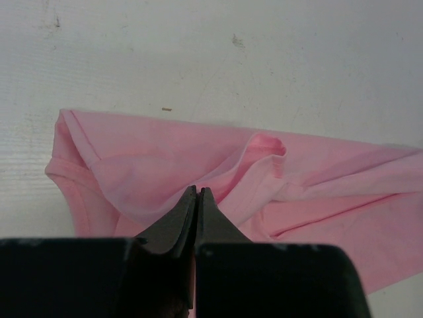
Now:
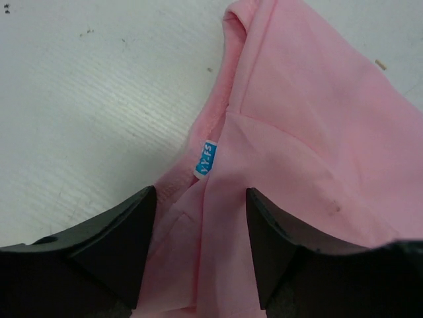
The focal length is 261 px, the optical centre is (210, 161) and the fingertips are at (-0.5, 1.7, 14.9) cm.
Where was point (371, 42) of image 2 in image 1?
[153, 100]
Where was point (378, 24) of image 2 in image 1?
[150, 87]
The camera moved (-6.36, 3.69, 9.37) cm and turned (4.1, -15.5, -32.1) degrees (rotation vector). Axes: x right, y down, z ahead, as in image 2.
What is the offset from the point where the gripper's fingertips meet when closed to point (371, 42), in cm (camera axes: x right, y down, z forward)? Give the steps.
Same point in image 1: (153, 100)
Lens distortion: small
With the camera's turn undone = (153, 100) rotated by (-4.1, 15.5, 32.1) degrees = (256, 118)
Disparity in x = 256 - 371 = -115 px
Pixels from centre = 256 - 210 = 46 px
Depth = (focal length * move right - pixels from centre * move ahead) / disparity = (261 * (-6.36) - 46 * 9.37) / (-115) = (-1659.96 - 431.02) / (-115) = -2090.98 / (-115) = 18.2 cm
Right of the camera ≈ 11.4 cm
Down from the camera ≈ -8.4 cm
From the fingertips = (right, down, depth) - fingertips = (11.4, -8.4, 18.2) - (-0.5, 1.7, 14.9) = (11.9, -10.1, 3.3) cm
Between the fingers? no
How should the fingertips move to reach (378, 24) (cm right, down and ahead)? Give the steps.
Same point in image 1: (150, 87)
Lens distortion: small
With the camera's turn undone = (150, 87) rotated by (-4.1, 15.5, 32.1) degrees = (261, 105)
Disparity in x = 261 - 378 = -117 px
Pixels from centre = 261 - 210 = 51 px
Depth = (focal length * move right - pixels from centre * move ahead) / disparity = (261 * (-6.36) - 51 * 9.37) / (-117) = (-1659.96 - 477.87) / (-117) = -2137.83 / (-117) = 18.3 cm
Right of the camera ≈ 12.0 cm
Down from the camera ≈ -9.8 cm
From the fingertips = (right, down, depth) - fingertips = (12.0, -9.8, 18.3) - (-0.5, 1.7, 14.9) = (12.5, -11.5, 3.4) cm
Between the fingers? no
